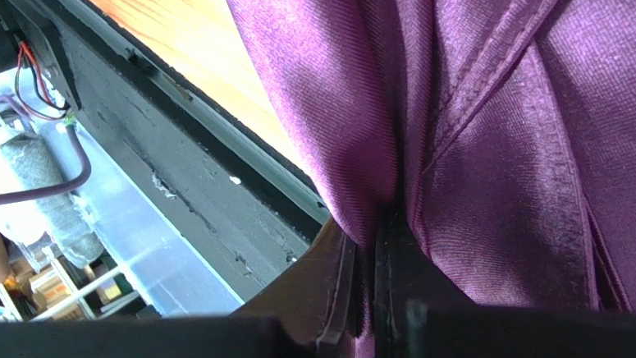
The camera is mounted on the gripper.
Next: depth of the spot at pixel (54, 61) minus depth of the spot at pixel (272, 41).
26.6 cm
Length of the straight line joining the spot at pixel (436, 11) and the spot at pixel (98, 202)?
63.1 cm
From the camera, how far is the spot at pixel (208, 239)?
32.4 cm
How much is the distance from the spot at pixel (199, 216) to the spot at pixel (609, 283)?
24.4 cm
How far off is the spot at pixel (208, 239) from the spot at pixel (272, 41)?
22.8 cm
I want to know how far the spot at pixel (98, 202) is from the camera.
66.0 cm
